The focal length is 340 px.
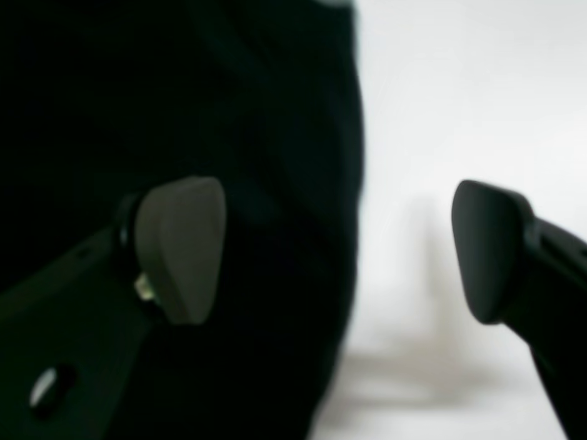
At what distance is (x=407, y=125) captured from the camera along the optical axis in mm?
167

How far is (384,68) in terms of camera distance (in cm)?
17.0

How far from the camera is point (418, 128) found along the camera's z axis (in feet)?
0.545

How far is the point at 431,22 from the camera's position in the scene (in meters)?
0.168
